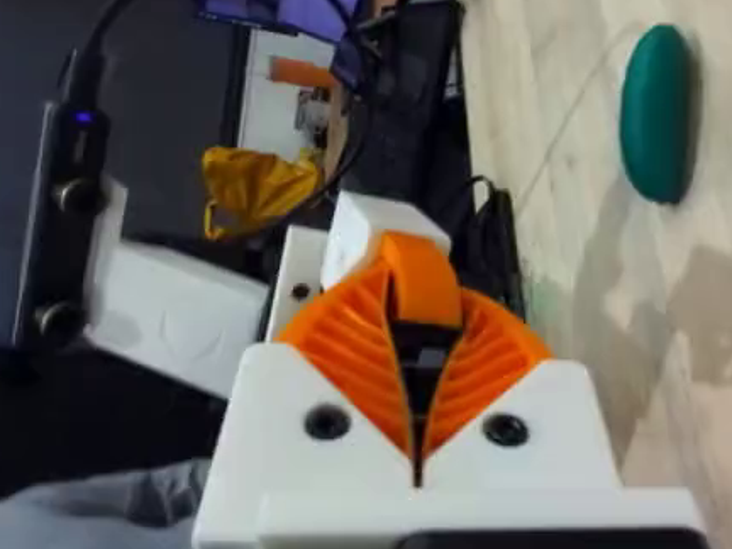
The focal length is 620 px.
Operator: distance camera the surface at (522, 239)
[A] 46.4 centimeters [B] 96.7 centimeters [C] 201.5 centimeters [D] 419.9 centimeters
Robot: A
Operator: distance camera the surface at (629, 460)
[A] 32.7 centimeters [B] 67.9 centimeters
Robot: A
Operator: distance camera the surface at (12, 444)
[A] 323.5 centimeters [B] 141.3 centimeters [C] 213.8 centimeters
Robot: B
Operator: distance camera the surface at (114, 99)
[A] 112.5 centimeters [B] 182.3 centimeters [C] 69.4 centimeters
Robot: B
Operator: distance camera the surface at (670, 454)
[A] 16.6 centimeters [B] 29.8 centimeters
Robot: B
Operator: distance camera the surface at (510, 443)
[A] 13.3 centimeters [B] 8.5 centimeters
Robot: A
